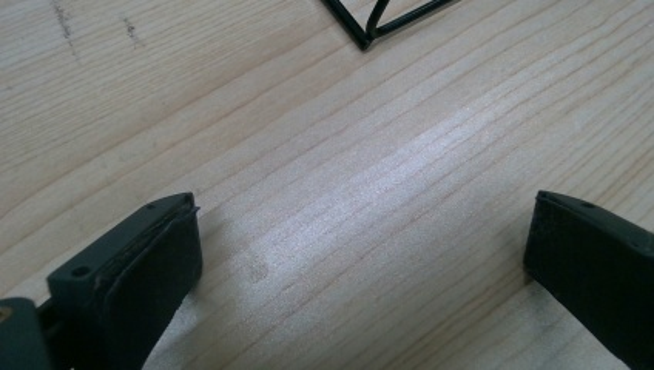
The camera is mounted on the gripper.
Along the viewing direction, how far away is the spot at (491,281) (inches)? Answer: 3.8 in.
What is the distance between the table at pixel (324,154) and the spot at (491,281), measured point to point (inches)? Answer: 2.5 in.
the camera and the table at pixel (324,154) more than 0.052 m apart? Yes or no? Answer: Yes.
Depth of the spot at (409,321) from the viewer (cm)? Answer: 9.4 cm.
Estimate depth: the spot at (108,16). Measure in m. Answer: 0.127 m.
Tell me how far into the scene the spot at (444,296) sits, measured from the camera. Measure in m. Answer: 0.096 m.
